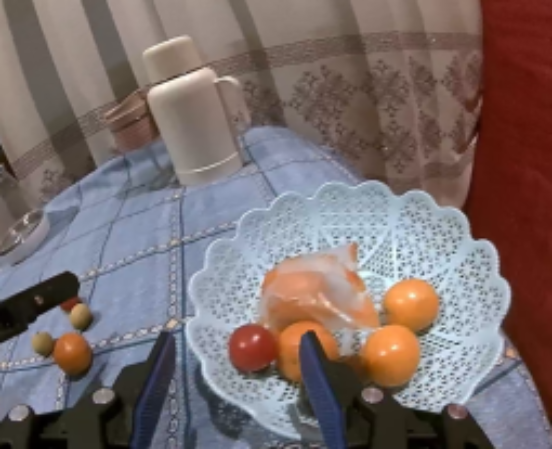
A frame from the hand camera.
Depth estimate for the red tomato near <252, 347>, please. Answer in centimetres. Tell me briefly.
16.3 cm from the camera.
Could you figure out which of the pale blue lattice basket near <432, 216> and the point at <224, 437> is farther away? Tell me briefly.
The pale blue lattice basket near <432, 216> is the farther one.
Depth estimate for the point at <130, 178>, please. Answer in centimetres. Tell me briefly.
Looks like 56.9 cm.
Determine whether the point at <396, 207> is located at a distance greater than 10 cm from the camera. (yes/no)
yes
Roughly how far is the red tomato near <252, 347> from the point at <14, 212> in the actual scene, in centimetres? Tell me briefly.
That's roughly 63.2 cm.
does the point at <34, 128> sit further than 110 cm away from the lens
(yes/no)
no
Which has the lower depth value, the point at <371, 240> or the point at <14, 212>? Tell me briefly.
I'd say the point at <371, 240>.
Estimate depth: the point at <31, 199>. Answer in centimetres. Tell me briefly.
50.3 cm, roughly.
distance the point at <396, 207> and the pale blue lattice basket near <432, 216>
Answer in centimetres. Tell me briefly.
Somewhere around 3.5 cm.
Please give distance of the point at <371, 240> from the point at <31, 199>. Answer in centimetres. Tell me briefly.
I get 67.7 cm.
